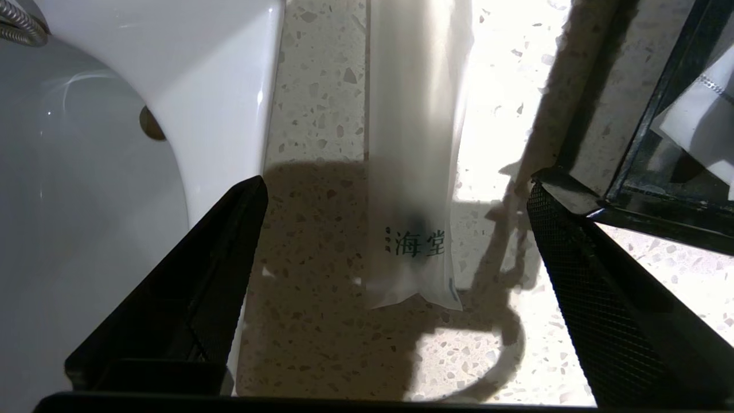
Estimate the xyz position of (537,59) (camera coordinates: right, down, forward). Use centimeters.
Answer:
(5.8, -5.2, 12.6)

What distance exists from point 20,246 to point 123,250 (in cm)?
23.6

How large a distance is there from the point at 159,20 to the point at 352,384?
38.2cm

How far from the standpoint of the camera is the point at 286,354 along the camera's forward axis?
16.7 cm

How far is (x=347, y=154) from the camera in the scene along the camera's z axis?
0.464 feet

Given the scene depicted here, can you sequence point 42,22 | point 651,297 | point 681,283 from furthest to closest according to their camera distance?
1. point 42,22
2. point 681,283
3. point 651,297

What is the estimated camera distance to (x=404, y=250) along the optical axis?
130 millimetres

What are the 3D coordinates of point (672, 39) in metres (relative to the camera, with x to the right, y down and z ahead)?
(0.069, -0.039, 0.083)

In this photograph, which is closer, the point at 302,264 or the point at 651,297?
the point at 651,297

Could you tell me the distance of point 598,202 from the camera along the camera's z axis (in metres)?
0.091

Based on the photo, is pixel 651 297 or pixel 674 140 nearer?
pixel 651 297

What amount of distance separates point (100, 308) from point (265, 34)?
0.887 meters

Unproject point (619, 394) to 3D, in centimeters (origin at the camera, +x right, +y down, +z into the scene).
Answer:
(5.2, 3.8, 7.6)

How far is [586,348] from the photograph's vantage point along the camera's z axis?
0.089 metres

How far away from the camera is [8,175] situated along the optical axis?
0.799m

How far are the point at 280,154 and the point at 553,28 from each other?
4.16 inches

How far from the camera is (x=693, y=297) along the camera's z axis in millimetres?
141

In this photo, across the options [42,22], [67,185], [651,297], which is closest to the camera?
[651,297]

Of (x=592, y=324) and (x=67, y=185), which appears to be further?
(x=67, y=185)

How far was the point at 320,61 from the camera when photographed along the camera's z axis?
13.4 centimetres

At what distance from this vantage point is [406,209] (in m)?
0.128

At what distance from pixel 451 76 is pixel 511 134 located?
0.100ft

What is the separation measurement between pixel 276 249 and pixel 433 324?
0.238 feet
